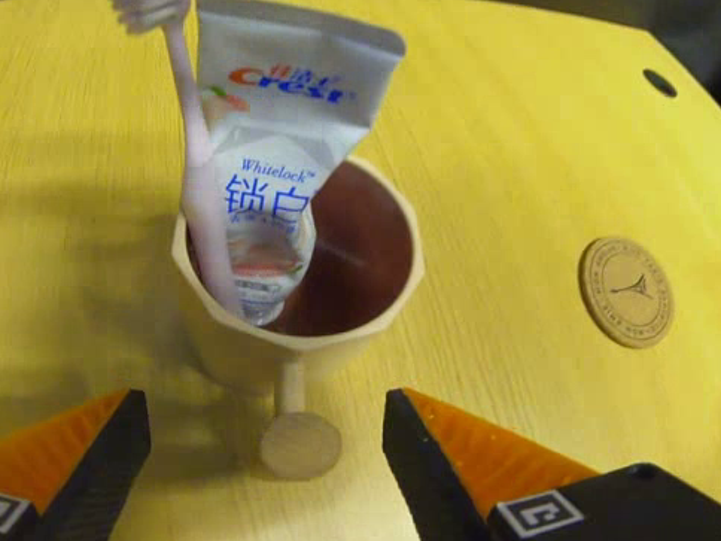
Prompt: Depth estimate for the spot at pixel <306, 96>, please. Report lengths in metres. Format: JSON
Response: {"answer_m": 0.106}

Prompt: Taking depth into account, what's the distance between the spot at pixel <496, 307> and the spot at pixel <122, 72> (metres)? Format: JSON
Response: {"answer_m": 0.290}

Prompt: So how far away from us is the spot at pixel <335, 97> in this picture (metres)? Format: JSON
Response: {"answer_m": 0.106}

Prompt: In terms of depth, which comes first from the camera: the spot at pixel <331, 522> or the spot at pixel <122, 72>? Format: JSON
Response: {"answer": "spot at pixel <331, 522>"}

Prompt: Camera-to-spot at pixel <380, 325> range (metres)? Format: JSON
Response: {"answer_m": 0.137}

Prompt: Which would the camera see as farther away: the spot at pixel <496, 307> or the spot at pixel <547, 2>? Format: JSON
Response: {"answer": "spot at pixel <547, 2>"}

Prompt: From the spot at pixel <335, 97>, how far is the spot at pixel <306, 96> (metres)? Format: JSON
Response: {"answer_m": 0.007}

